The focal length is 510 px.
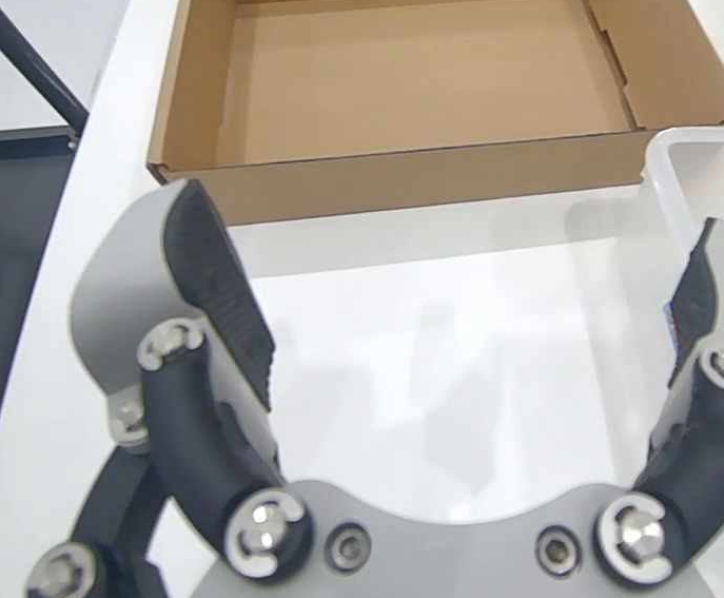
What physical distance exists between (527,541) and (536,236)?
0.26m

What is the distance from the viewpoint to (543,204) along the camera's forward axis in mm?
305

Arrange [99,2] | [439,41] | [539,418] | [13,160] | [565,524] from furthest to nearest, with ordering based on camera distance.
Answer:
[99,2] → [13,160] → [439,41] → [539,418] → [565,524]

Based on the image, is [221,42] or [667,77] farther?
[221,42]

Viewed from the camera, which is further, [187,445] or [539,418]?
[539,418]

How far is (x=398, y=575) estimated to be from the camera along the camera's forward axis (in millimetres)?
67

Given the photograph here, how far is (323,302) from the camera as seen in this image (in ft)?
0.99

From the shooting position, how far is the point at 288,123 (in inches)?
13.25

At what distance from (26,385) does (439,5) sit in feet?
1.24

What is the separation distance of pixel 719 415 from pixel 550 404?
0.666 ft

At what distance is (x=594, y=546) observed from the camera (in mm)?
64

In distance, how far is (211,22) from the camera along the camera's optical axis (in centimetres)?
32.0

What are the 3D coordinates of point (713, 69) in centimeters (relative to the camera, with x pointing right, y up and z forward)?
(20.2, 12.9, 24.7)

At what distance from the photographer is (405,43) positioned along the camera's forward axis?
1.172ft

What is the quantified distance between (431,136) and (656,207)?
0.16 meters

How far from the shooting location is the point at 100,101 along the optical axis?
1.179 feet

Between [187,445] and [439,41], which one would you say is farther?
[439,41]

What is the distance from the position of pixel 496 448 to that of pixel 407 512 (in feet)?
0.17

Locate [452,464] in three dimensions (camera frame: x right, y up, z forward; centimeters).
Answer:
(4.6, -8.2, 26.8)

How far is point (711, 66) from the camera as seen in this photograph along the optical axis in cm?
24.9

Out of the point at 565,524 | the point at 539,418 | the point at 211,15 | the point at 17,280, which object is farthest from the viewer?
the point at 17,280

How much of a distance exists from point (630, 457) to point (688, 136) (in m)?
0.16

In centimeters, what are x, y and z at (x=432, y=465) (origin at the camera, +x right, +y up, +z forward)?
(3.6, -8.3, 26.9)
